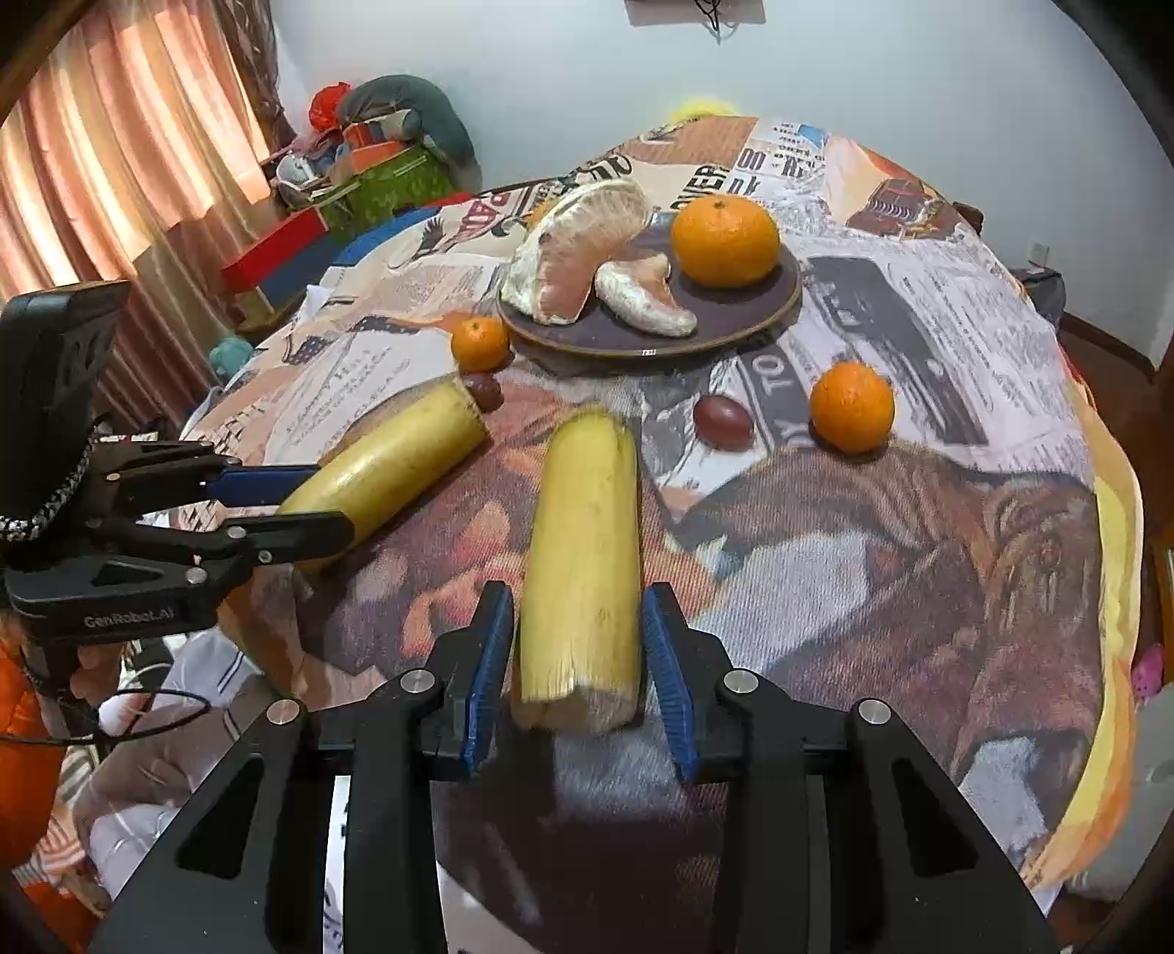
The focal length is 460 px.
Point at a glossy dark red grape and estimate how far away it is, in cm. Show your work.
Pixel: (723, 422)
Edge pixels: (723, 395), (723, 450)
Size in the image = 450 - 395 = 55 px
Actual size ~ 2.2 cm
Distance = focal length * actual size / size in the image = 460 * 2.2 / 55 = 18.4 cm
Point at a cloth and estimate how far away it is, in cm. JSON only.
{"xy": [955, 577], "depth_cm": 12.5}
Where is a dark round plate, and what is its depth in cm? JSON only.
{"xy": [731, 316], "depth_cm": 22.9}
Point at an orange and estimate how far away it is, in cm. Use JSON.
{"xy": [727, 243], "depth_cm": 22.0}
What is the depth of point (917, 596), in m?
0.12
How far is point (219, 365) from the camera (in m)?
1.29
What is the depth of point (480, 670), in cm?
8.2
